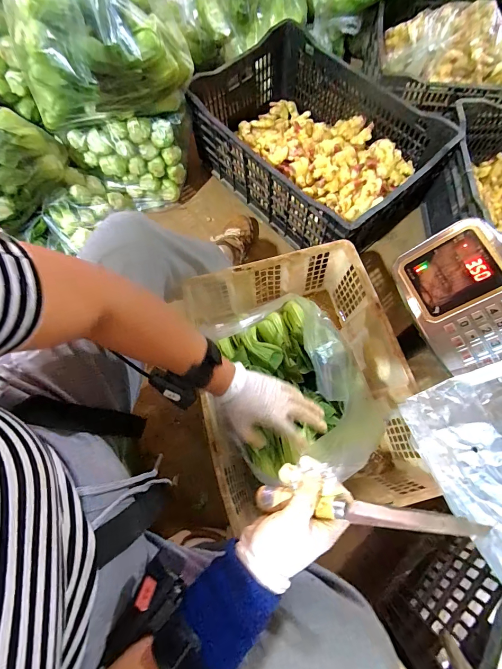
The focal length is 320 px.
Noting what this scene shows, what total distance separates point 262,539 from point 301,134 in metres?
0.999

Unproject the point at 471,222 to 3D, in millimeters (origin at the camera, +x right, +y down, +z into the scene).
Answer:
(338, -171, 498)

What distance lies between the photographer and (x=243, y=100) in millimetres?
977

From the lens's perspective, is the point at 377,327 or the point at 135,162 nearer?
the point at 377,327

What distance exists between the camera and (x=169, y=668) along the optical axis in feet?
0.844

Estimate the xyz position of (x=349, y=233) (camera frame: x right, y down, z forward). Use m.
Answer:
(0.214, -0.219, 0.707)

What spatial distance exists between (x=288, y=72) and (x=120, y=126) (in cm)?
54.7

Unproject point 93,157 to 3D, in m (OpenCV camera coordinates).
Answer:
(-0.413, -0.463, 0.851)

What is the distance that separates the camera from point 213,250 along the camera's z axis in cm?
74.1

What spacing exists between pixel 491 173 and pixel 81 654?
47.80 inches

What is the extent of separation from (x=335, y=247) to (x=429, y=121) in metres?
0.460

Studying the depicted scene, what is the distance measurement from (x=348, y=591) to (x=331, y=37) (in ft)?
4.660

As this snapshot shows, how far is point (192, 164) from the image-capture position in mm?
981

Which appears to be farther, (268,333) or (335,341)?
(268,333)

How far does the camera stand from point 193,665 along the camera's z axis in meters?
0.260

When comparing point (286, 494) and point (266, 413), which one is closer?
point (286, 494)

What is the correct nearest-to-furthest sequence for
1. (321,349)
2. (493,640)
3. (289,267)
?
(493,640), (321,349), (289,267)

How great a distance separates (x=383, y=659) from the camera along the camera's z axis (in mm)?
295

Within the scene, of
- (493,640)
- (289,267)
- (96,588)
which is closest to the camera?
(96,588)

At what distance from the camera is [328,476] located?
32.4 centimetres

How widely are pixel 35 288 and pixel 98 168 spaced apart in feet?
2.597

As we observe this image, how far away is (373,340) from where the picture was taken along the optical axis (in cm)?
61.3

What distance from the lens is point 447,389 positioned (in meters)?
0.452
